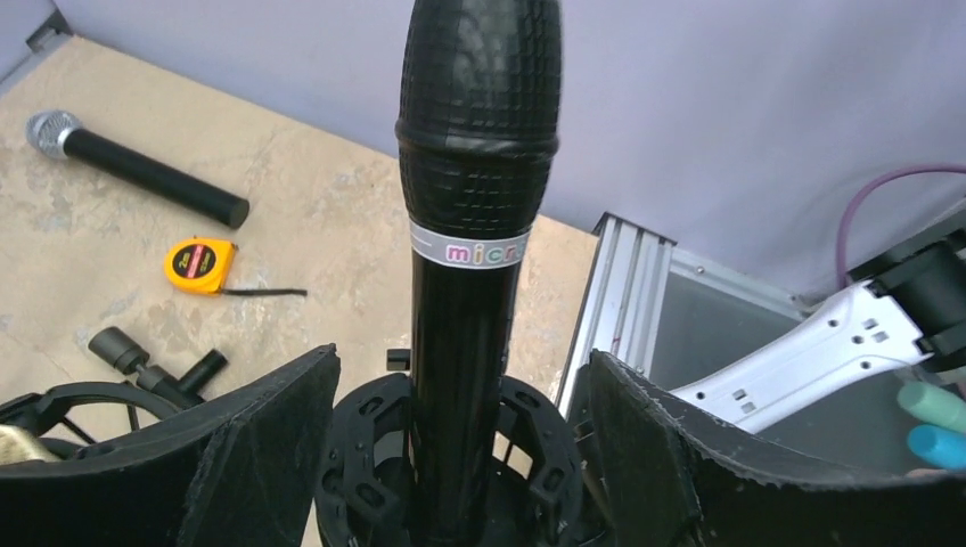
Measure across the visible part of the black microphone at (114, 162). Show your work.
Actual span ≈ 22.9 cm
Edges: (29, 120), (240, 224)
Apparent span = √((240 − 29)² + (224 − 120)²) = 235 px
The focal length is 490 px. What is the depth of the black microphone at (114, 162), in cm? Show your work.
Distance = focal length × actual span ÷ apparent span = 490 × 22.9 ÷ 235 = 47.7 cm
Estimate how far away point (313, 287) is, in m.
0.52
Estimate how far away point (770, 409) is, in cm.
34.0
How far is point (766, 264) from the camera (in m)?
0.60
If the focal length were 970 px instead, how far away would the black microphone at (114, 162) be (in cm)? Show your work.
Distance = focal length × actual span ÷ apparent span = 970 × 22.9 ÷ 235 = 94.5 cm
